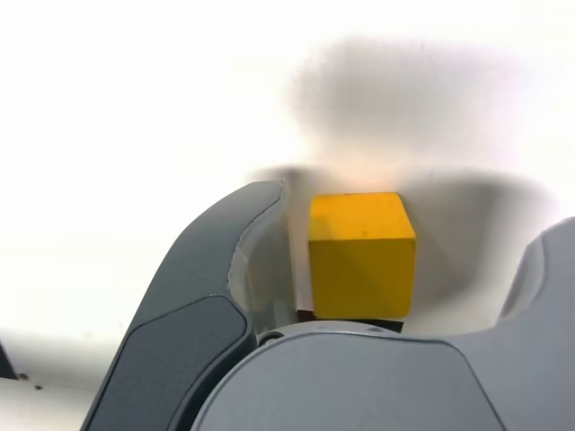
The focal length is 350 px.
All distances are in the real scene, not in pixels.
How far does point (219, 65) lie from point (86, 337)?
0.202 metres

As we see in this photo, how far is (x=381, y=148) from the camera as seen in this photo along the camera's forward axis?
0.153 meters

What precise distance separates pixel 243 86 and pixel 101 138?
7.4 centimetres

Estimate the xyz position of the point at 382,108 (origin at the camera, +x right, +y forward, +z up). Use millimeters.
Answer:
(40, 144, 44)

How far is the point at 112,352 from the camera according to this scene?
240mm

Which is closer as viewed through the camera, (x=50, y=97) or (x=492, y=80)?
(x=492, y=80)

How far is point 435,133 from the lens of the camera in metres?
0.147

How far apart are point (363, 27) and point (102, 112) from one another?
117mm

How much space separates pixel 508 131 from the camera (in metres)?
0.144

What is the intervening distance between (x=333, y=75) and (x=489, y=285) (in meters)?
0.134

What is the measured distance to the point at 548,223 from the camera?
6.34 inches

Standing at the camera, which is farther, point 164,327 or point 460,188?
point 460,188

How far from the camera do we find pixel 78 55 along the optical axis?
0.480 ft

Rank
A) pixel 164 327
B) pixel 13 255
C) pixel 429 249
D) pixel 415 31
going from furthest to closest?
pixel 13 255, pixel 429 249, pixel 415 31, pixel 164 327

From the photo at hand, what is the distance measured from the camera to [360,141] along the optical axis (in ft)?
0.498

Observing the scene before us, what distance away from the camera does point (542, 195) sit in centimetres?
15.5

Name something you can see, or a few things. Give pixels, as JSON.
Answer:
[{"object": "yellow cube", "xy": [360, 250]}]

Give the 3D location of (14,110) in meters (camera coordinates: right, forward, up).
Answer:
(-0.126, 0.162, 0.049)
